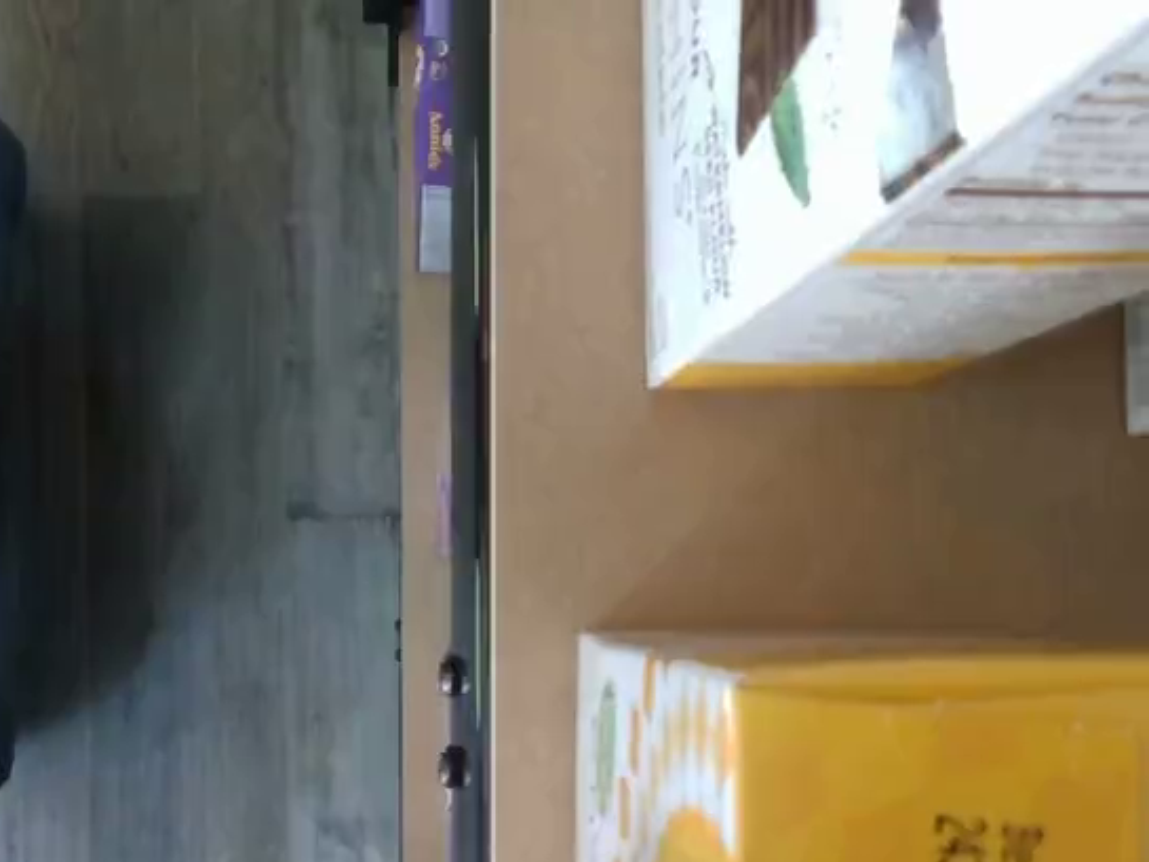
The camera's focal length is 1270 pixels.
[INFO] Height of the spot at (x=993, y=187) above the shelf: 0.121 m.
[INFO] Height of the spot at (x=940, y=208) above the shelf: 0.114 m.
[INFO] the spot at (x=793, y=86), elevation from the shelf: 0.090 m.
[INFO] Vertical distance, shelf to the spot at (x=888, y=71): 0.117 m.
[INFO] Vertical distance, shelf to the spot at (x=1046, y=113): 0.139 m.
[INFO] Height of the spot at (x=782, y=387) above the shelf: 0.000 m.
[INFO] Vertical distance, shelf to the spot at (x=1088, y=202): 0.116 m.
